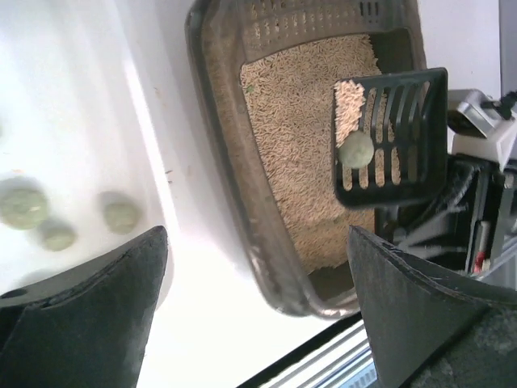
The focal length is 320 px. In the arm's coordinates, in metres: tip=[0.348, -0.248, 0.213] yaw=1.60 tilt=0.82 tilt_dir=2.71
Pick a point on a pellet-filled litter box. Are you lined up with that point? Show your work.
Pellet-filled litter box: at (264, 119)
Going straight down, the gripper lands at: (175, 185)
Gap right in the picture ≈ 0.091 m
Gap up in the picture ≈ 0.067 m
Picture right, in the arm's axes = (cos(yaw), sin(yaw)) = (cos(1.60), sin(1.60)) = (-0.029, 1.000)
Picture up, in the arm's axes = (-sin(yaw), cos(yaw)) = (-1.000, -0.029)
Move = gap right × picture right + gap up × picture up = 0.091 × (-0.029, 1.000) + 0.067 × (-1.000, -0.029) = (-0.070, 0.089) m
Target = tip + move = (0.348, -0.248) + (-0.070, 0.089) = (0.278, -0.159) m
Length of the move = √((-0.070)² + 0.089²) = 0.113 m
Lined up (within 0.02 m)? 0.113 ≥ 0.02, so no
